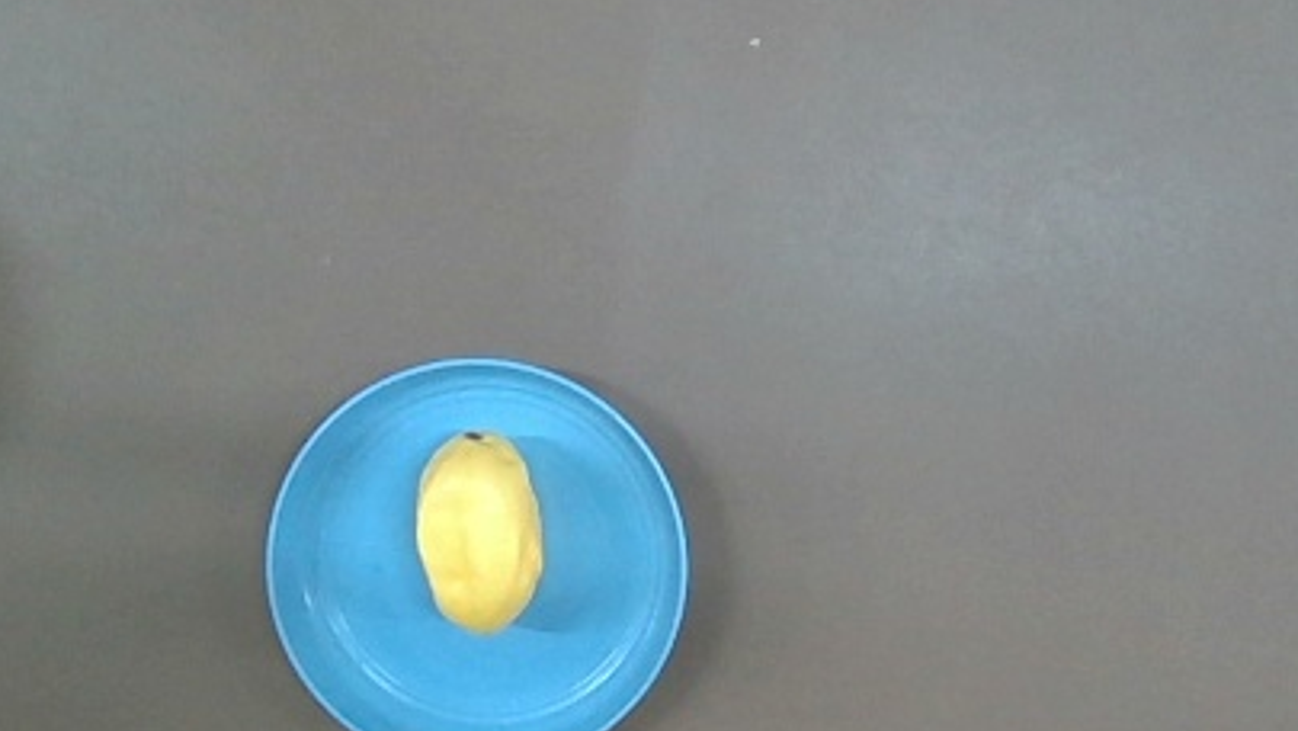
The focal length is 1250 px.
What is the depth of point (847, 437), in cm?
60.9
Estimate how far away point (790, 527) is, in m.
0.61
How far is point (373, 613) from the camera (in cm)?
59.9
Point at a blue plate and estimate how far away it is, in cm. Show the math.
Location: (450, 697)
Edge pixels: (267, 565), (687, 565)
Size in pixels = 687 - 267 = 420 px
Physical size: about 19.8 cm
Distance = focal length * physical size / size in pixels = 1250 * 19.8 / 420 = 58.9 cm
